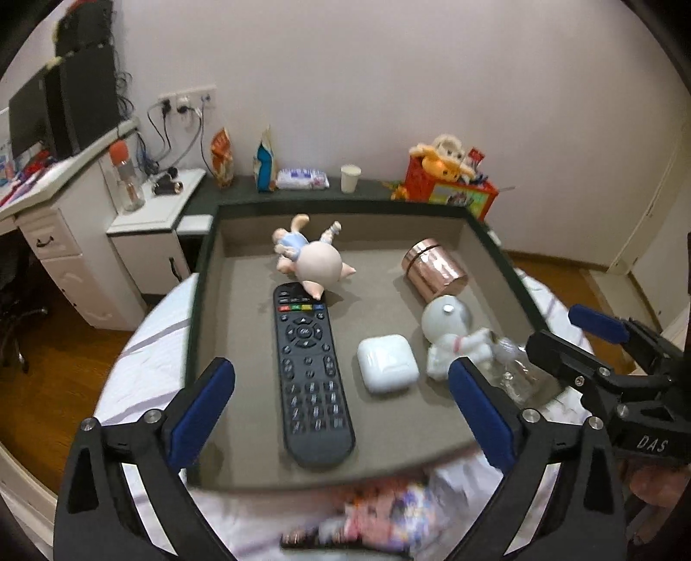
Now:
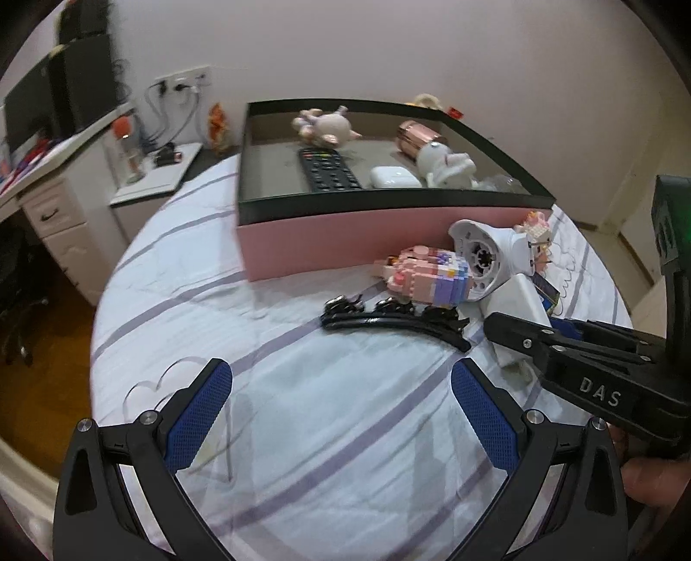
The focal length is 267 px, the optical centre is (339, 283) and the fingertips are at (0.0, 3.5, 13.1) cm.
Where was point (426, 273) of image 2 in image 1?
[381, 534]
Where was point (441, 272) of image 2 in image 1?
[395, 536]
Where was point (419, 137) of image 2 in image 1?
[431, 273]
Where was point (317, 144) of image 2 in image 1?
[298, 280]
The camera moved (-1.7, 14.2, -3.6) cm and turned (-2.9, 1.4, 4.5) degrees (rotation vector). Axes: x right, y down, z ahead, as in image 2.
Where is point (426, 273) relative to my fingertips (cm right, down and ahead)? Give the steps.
In image 1: (381, 534)
Lens distortion: too large to triangulate
Depth by eye ≈ 14.4 cm
Right of the camera ≈ 4.9 cm
Down from the camera ≈ -0.6 cm
Offset = (right, down, depth) - fingertips = (4.9, -0.6, 14.4) - (0.0, 3.5, 13.1) = (4.9, -4.1, 1.3) cm
Would closing now pinch that exact spot? no
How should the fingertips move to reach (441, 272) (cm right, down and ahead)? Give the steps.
In image 1: (395, 536)
Lens distortion: too large to triangulate
Depth by eye ≈ 14.1 cm
Right of the camera ≈ 5.7 cm
Down from the camera ≈ -0.6 cm
Offset = (right, down, depth) - fingertips = (5.7, -0.6, 14.1) - (0.0, 3.5, 13.1) = (5.7, -4.1, 1.0) cm
Would closing now pinch that exact spot? no
